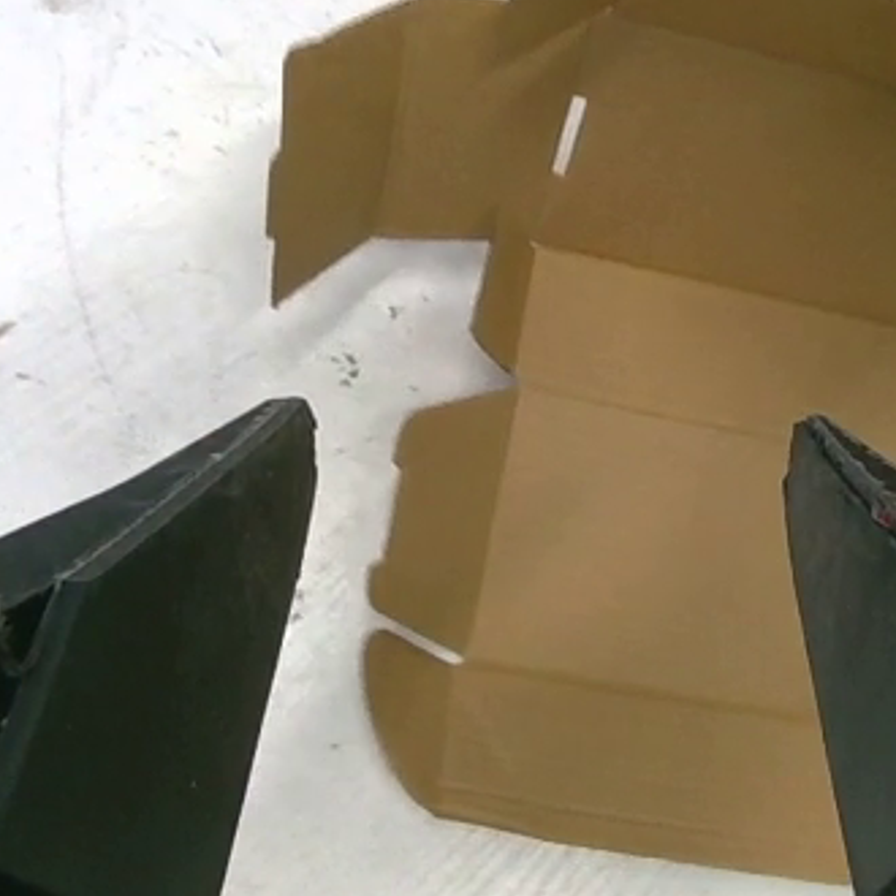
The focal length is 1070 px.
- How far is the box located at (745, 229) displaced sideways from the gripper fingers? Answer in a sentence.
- Measured sideways from the fingers, the position of the box located at (745, 229) is 6 cm to the right.
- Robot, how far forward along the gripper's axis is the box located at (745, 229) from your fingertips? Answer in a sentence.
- The approach-axis offset between the TCP and the box located at (745, 229) is 16 cm.
